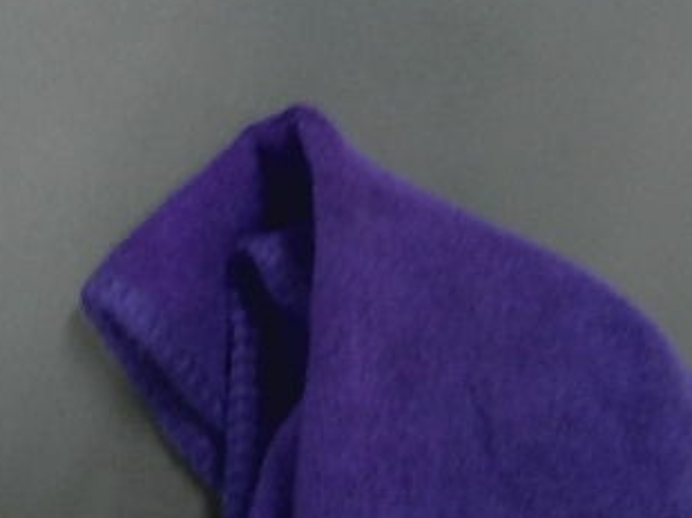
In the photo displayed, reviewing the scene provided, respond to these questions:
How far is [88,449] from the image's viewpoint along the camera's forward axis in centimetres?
19.8

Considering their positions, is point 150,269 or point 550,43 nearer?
point 150,269

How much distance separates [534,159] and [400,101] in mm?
33

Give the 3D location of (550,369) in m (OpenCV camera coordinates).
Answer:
(0.037, 0.020, 0.198)

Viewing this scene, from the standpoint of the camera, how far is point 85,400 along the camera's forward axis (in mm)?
199

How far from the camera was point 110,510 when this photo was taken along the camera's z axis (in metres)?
0.20

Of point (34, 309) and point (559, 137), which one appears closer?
point (34, 309)

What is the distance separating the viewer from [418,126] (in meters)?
0.23

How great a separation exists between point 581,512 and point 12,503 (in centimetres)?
10.5

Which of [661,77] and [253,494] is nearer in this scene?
[253,494]

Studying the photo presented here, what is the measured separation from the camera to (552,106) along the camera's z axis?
0.777 ft

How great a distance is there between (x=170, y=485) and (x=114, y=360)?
0.088ft

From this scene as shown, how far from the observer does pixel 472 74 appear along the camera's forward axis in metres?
0.23

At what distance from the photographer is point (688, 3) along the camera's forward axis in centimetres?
25.1

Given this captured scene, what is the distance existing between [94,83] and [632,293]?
0.13 m

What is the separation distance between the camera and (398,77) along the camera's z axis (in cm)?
22.6

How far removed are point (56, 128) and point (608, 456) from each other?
12.2 centimetres

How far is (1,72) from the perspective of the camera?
0.654 ft

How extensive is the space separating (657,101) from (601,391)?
0.08 meters

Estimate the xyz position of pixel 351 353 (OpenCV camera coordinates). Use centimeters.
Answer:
(0.1, 1.6, 18.0)

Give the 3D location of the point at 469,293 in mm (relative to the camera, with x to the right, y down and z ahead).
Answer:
(22, 6, 193)
